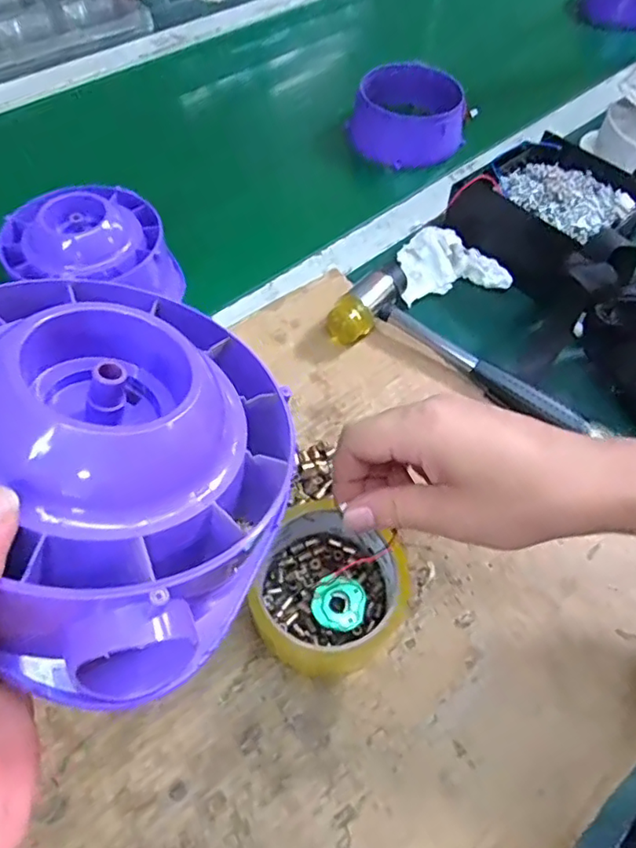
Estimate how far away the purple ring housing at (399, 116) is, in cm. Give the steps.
Endpoints: (350, 116), (466, 116)
Physical size: about 13.0 cm
Size in pixels = 466 - 350 = 116 px
Focal length: about 570 px
Distance from the camera = focal length * physical size / size in pixels = 570 * 13.0 / 116 = 63.9 cm
